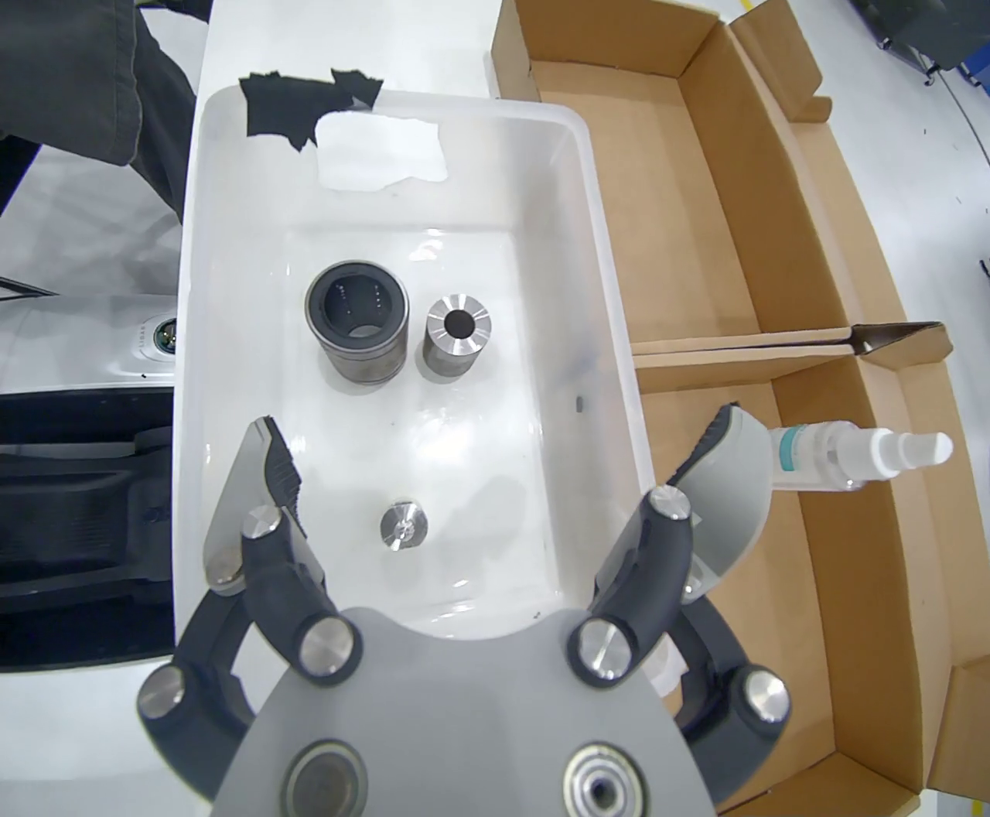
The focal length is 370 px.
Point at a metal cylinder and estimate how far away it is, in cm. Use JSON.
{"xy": [356, 305], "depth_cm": 22.3}
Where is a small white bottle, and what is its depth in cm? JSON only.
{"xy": [837, 455], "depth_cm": 18.9}
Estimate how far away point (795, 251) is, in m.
0.285
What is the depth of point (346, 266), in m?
0.193
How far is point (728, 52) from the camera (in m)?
0.315
